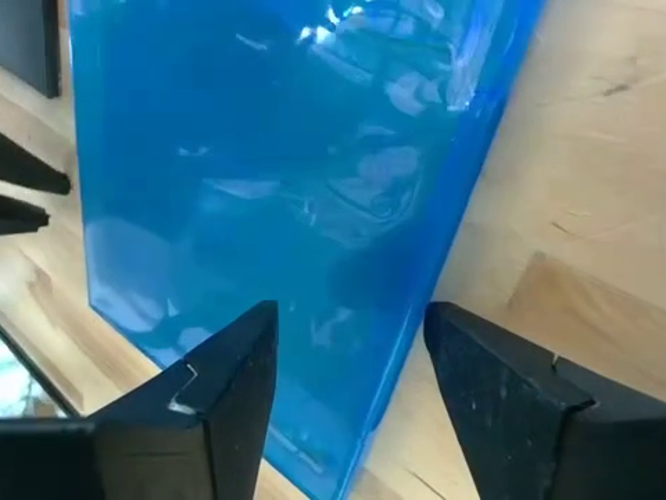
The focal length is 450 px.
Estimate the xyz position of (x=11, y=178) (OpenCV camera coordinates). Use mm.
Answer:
(-140, -31, 192)

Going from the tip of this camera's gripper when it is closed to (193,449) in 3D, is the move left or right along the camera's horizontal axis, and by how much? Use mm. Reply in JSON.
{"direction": "left", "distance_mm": 24}

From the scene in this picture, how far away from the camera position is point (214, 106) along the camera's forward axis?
5.49 inches

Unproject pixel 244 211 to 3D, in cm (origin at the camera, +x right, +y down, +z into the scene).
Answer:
(-2.8, -1.2, 14.5)

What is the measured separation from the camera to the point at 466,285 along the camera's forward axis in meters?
0.11

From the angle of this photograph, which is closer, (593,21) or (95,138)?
(593,21)

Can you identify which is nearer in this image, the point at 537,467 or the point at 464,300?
the point at 537,467

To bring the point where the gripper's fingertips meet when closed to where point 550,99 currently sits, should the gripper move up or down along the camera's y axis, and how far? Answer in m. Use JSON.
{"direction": "up", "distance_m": 0.048}

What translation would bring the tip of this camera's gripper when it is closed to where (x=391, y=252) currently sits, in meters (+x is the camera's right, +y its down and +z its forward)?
(0.007, -0.018, 0.009)

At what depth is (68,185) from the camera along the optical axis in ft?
0.69

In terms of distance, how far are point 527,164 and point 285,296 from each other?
8.3 cm

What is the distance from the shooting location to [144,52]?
150 mm

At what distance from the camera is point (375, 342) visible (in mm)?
130

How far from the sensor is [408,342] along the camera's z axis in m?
0.12

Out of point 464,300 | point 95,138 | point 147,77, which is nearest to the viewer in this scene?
point 464,300

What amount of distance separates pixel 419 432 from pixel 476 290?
5.3cm

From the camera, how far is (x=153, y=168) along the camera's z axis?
166 mm

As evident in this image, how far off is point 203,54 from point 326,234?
0.07 meters

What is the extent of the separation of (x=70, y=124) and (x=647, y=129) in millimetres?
215

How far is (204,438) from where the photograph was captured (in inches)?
2.15

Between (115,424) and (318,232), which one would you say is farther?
(318,232)

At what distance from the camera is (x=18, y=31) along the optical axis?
0.651 feet

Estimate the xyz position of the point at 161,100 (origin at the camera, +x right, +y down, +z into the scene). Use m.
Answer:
(-0.058, -0.051, 0.152)

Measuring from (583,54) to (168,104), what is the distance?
0.404 feet

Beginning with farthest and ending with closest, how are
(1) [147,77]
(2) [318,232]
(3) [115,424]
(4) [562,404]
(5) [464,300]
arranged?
(1) [147,77] → (2) [318,232] → (5) [464,300] → (4) [562,404] → (3) [115,424]

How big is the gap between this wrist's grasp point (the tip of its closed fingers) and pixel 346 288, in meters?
0.02
